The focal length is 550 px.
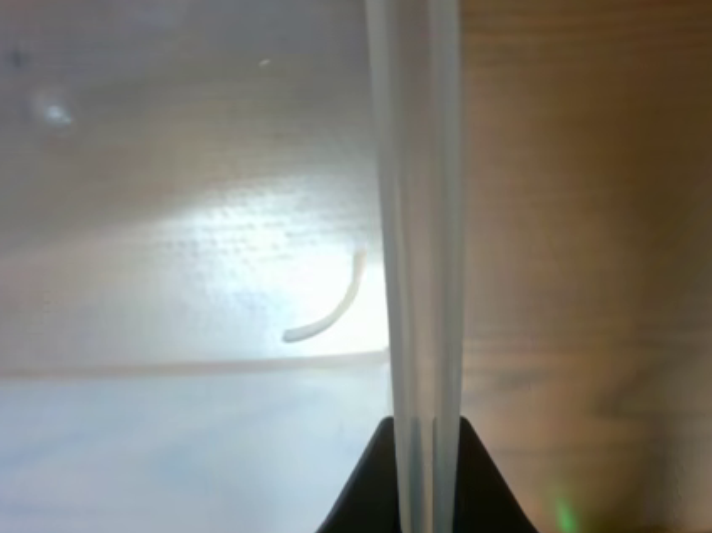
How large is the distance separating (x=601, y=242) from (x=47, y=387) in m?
0.254

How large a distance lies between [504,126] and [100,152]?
145 mm

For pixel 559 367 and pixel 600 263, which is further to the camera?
pixel 559 367

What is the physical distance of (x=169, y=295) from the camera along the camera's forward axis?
0.769 ft

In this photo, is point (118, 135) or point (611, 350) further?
point (611, 350)

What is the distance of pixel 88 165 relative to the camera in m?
0.202

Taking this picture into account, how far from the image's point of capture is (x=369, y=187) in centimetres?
21.2

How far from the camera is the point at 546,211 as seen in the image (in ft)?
0.725

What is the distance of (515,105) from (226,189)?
11.2cm

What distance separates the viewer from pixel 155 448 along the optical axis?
28.3 centimetres

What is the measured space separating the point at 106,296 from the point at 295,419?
0.347 ft

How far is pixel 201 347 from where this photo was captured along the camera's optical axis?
250 millimetres

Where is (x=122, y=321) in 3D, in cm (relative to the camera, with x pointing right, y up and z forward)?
(-9.7, -2.3, 24.0)

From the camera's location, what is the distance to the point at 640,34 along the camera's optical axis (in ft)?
0.604

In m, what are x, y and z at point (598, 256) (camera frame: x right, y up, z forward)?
(0.109, 0.005, 0.235)

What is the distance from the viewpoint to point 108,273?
0.227 metres

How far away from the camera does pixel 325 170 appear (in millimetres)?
207

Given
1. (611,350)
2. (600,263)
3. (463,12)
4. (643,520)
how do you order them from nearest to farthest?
(463,12) → (600,263) → (611,350) → (643,520)

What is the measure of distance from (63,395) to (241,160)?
0.472ft

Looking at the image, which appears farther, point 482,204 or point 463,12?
point 482,204

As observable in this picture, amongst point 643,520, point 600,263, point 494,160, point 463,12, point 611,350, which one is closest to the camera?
point 463,12

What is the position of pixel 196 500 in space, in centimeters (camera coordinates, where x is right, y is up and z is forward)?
(-8.5, -12.7, 30.7)

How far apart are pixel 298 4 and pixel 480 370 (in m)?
0.183
